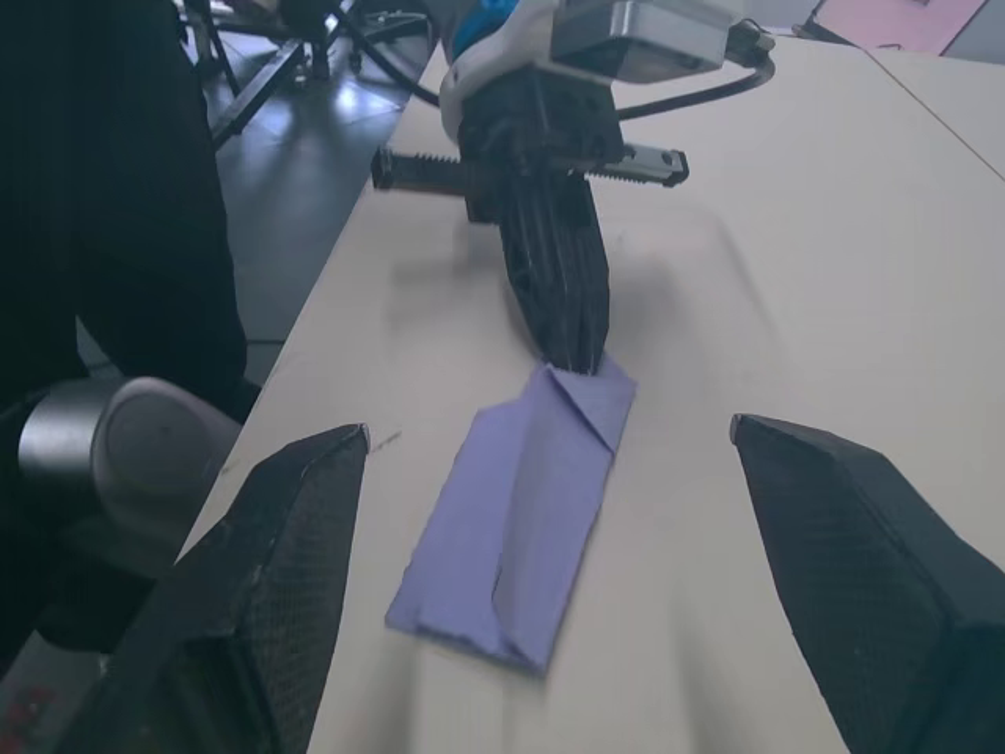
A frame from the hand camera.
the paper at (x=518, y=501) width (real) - 43 mm
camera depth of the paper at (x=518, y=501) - 174 mm
